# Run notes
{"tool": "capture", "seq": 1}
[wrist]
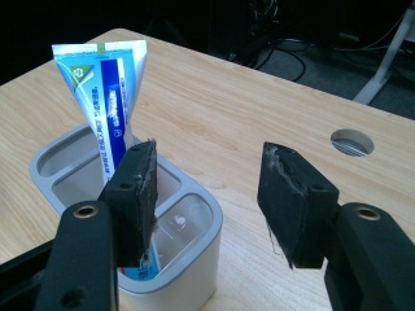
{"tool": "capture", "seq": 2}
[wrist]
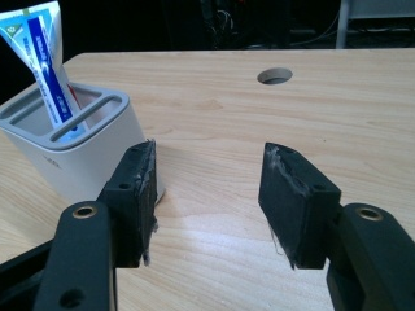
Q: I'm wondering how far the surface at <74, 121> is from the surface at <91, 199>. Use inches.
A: 2.6
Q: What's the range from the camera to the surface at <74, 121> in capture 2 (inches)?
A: 8.6
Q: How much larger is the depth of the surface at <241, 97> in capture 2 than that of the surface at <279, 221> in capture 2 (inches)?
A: 12.2
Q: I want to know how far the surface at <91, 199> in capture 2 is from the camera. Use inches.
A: 9.1
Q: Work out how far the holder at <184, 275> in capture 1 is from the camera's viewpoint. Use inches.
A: 6.1
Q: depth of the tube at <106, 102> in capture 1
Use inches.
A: 6.8
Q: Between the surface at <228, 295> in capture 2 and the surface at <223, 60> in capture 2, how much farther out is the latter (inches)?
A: 11.4
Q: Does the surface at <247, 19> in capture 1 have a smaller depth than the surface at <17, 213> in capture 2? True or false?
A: false
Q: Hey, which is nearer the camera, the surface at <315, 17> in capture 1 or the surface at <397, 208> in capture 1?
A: surface at <397, 208> in capture 1
